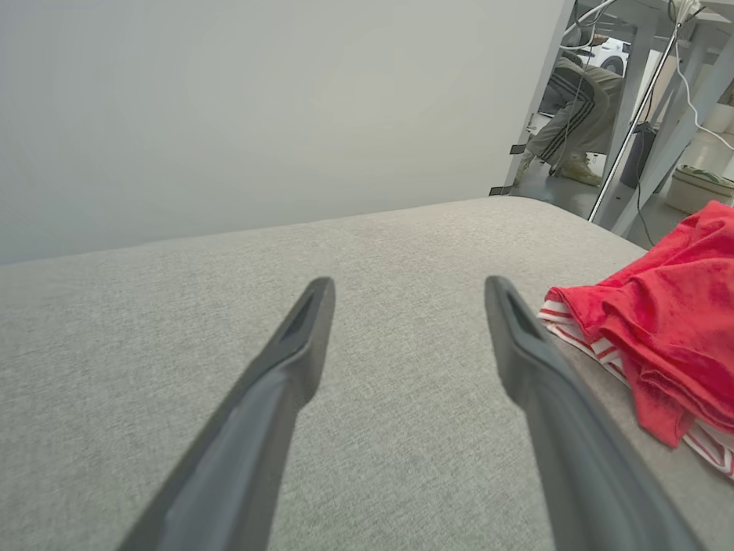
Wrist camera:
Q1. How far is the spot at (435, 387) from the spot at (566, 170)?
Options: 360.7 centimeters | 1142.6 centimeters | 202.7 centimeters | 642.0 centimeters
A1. 202.7 centimeters

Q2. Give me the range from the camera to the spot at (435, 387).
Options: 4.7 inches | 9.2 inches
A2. 9.2 inches

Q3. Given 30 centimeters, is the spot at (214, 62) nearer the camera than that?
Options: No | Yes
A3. No

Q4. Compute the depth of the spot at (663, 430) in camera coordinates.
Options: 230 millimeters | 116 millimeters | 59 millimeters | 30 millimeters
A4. 230 millimeters

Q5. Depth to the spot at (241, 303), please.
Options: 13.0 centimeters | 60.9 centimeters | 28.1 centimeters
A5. 28.1 centimeters

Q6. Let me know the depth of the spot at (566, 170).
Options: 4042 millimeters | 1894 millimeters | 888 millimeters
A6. 1894 millimeters

